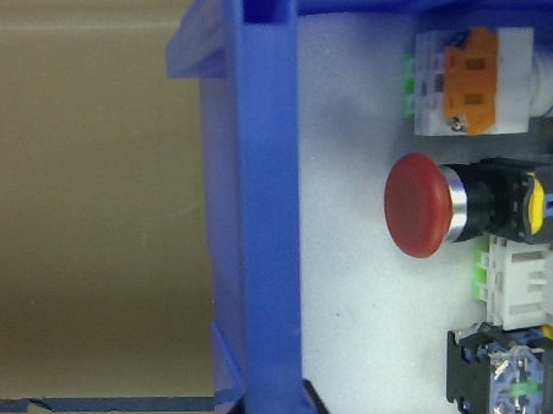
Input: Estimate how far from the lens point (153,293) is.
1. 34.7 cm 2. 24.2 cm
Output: 1.
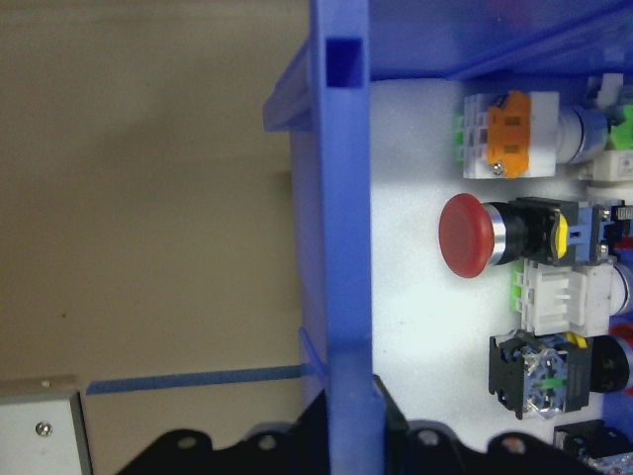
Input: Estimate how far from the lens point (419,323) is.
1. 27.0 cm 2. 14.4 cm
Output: 1.
